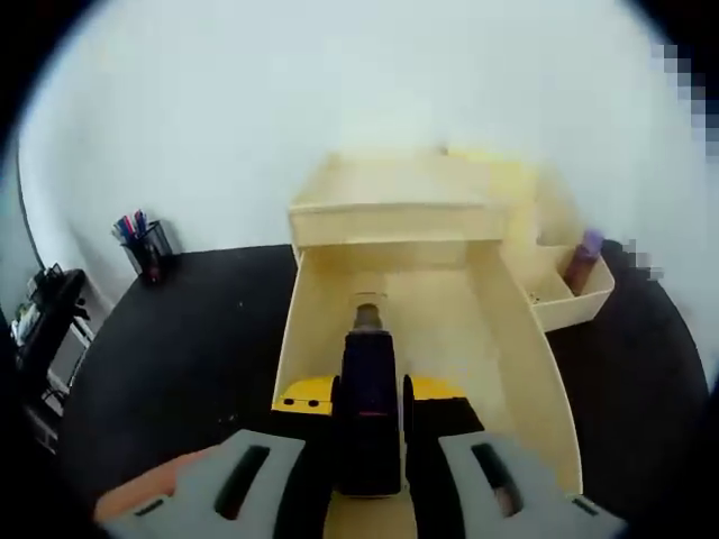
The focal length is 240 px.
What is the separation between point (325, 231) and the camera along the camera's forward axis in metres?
0.133

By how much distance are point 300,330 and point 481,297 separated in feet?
0.428

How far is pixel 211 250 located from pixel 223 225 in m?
0.068

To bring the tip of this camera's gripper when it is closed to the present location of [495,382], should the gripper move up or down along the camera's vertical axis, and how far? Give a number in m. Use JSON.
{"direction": "down", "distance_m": 0.022}

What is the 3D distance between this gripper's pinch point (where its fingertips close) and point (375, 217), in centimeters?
8.0

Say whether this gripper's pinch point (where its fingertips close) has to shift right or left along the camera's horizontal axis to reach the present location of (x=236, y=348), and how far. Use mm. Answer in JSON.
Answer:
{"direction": "left", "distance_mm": 134}

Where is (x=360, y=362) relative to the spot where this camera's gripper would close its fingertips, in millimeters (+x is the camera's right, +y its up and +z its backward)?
(1, 5, 14)

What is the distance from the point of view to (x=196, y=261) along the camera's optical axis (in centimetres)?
36.4

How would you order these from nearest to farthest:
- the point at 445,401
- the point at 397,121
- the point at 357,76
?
the point at 445,401
the point at 357,76
the point at 397,121

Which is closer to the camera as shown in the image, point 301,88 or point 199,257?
point 301,88

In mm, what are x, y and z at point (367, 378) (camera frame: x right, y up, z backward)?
(2, -50, -101)

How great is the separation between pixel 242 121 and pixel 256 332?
0.281 meters

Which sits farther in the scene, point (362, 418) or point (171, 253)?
point (171, 253)

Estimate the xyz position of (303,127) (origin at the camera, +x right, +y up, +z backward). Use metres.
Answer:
(-0.078, 0.188, -0.266)

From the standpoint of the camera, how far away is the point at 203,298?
28.4cm

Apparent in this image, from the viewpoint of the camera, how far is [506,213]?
0.404 feet

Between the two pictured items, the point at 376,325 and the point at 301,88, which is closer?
the point at 376,325

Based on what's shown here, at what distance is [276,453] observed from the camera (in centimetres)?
5.0

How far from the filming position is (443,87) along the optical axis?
0.227 metres

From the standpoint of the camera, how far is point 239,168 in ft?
0.978

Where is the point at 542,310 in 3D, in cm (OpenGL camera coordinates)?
(17.3, -3.9, -18.0)

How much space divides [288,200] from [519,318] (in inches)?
12.91

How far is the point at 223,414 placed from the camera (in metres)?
0.159

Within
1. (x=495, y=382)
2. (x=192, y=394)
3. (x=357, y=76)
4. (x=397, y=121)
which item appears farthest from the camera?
(x=397, y=121)

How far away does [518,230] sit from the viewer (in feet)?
0.793

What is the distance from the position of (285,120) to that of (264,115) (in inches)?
1.30

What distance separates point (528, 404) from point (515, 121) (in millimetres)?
353
